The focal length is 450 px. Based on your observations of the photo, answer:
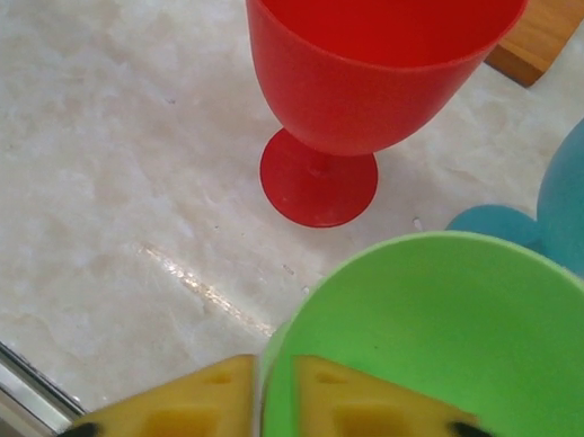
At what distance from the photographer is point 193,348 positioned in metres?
0.246

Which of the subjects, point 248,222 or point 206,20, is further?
point 206,20

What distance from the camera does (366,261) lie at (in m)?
0.117

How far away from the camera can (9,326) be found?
9.52 inches

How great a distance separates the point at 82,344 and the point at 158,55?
0.637 feet

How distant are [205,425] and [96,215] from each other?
0.732 feet

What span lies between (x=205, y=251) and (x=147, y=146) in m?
0.080

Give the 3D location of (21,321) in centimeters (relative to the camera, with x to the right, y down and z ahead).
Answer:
(-15.2, 5.8, 24.3)

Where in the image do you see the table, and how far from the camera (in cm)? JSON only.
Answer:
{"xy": [47, 105], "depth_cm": 28.4}

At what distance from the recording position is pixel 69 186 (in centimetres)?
26.9

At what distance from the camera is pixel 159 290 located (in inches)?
10.00

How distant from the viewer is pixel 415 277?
12.5cm

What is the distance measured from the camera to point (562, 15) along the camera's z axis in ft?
1.014

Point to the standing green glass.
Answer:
(442, 363)

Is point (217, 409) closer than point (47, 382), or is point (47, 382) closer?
point (217, 409)

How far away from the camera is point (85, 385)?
0.236 meters

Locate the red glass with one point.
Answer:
(363,70)

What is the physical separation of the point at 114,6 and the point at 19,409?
26.9 centimetres

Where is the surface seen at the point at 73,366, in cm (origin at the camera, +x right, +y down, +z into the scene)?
(-12.0, 8.1, 23.8)
